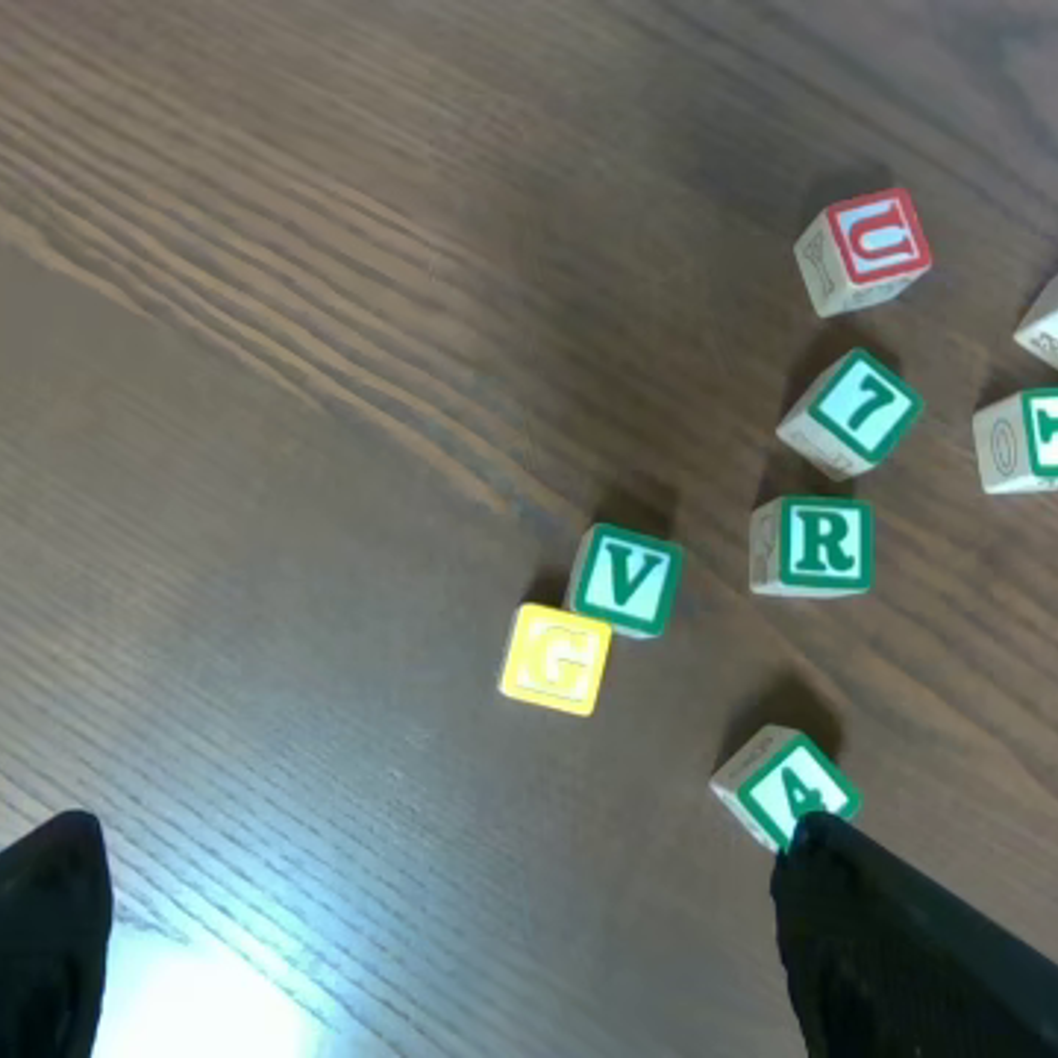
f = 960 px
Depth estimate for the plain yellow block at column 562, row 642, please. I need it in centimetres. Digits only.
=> 30.4
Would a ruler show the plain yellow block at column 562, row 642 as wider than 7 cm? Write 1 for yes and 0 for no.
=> 0
